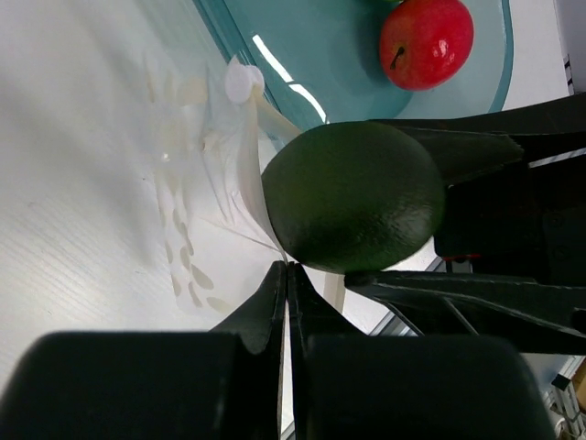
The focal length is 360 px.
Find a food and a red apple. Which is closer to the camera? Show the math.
Food: pixel (352, 188), depth ≈ 11.5 cm
Red apple: pixel (428, 34), depth ≈ 29.3 cm
Compare the depths: 11.5 < 29.3
Closer to the camera: food
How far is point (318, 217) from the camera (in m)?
0.12
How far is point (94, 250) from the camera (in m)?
0.27
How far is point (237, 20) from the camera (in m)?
0.28
